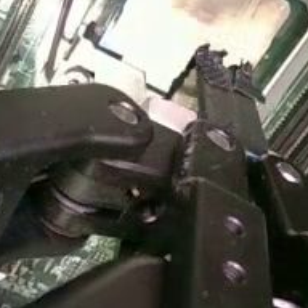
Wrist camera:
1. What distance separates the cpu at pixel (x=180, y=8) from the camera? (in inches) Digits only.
7.2
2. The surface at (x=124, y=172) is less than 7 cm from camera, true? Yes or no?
no
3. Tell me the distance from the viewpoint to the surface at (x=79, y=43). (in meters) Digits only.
0.191
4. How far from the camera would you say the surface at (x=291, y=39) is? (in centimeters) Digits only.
19.1
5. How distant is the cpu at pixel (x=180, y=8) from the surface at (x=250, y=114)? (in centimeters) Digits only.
4.8
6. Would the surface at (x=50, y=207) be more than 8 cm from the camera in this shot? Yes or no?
yes
